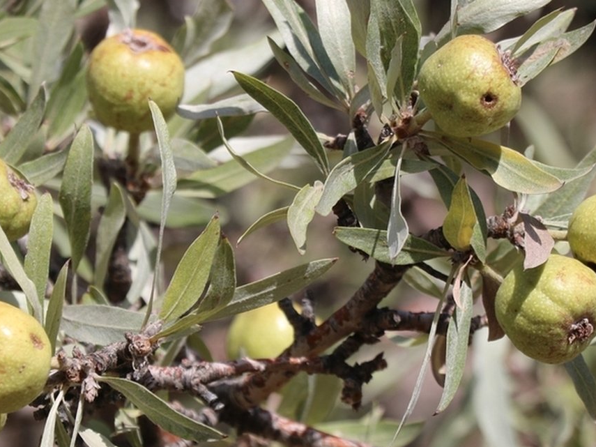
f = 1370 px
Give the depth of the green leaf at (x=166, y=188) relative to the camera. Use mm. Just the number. 318
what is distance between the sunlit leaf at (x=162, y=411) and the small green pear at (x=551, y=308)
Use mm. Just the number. 93
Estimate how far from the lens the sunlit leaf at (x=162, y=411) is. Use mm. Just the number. 323
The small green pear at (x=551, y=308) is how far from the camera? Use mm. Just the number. 308
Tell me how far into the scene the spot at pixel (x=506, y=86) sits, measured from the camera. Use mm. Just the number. 304
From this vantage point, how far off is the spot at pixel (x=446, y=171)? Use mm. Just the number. 333
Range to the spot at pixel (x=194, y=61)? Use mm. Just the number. 443
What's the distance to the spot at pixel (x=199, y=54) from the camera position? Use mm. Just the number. 442
